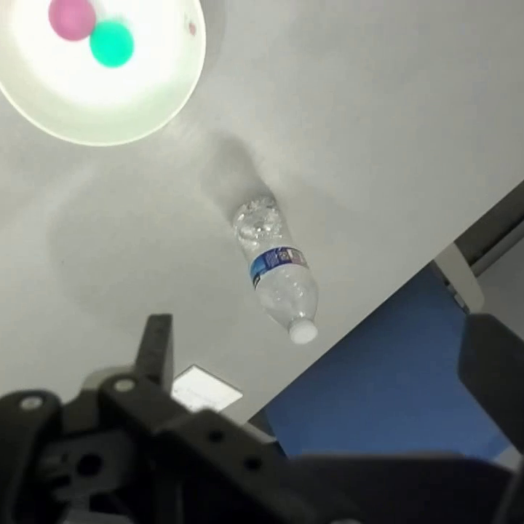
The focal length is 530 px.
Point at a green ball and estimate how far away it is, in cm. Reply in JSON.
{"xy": [110, 38], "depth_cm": 46.8}
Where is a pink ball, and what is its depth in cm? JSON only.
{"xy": [68, 22], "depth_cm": 45.3}
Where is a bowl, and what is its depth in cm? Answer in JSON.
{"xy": [97, 104], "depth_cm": 51.5}
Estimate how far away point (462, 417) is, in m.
0.95
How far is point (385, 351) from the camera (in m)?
1.04
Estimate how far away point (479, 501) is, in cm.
8.5
